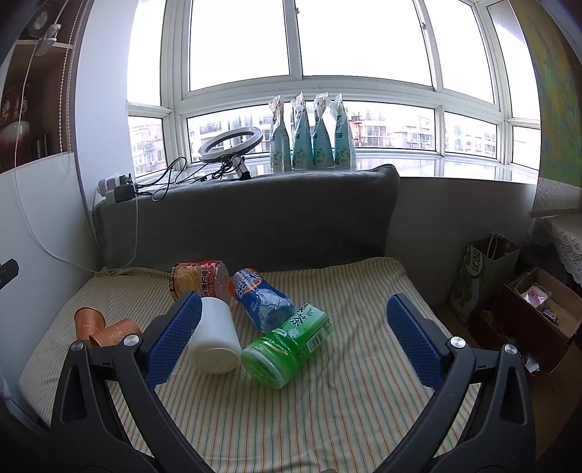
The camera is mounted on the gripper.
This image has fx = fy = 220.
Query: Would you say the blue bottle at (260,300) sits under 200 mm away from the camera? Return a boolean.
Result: False
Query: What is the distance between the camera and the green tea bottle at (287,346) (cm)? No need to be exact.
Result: 24 cm
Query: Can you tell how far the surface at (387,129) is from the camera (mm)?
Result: 1178 mm
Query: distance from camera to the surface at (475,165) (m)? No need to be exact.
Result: 1.13 m
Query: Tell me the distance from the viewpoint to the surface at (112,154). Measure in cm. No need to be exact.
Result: 60 cm
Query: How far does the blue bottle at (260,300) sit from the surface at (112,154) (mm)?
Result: 795 mm
